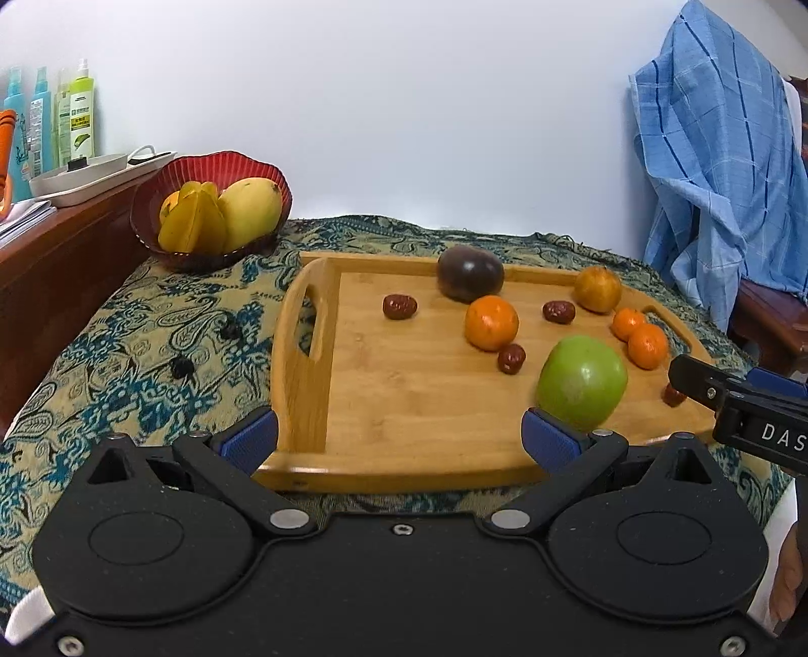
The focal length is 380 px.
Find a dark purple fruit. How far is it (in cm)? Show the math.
Pixel: (469, 272)
Endpoints: (437, 267), (503, 282)
Span in pixels = √((503 - 437)² + (282 - 267)²) = 68 px
Actual span ≈ 6.4 cm
Depth = focal length × actual span / span in pixels = 380 × 6.4 / 68 = 35.8 cm
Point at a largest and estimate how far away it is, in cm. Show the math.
Pixel: (491, 322)
Endpoints: (489, 352), (494, 295)
Span in pixels = √((494 - 489)² + (352 - 295)²) = 57 px
Actual span ≈ 4.4 cm
Depth = focal length × actual span / span in pixels = 380 × 4.4 / 57 = 29.3 cm
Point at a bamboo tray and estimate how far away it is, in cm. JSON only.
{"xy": [394, 405], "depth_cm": 23.2}
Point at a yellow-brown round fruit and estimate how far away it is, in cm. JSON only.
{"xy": [598, 289], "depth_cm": 34.4}
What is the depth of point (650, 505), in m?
0.055
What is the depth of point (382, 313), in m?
0.322
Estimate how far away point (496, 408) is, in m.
0.237
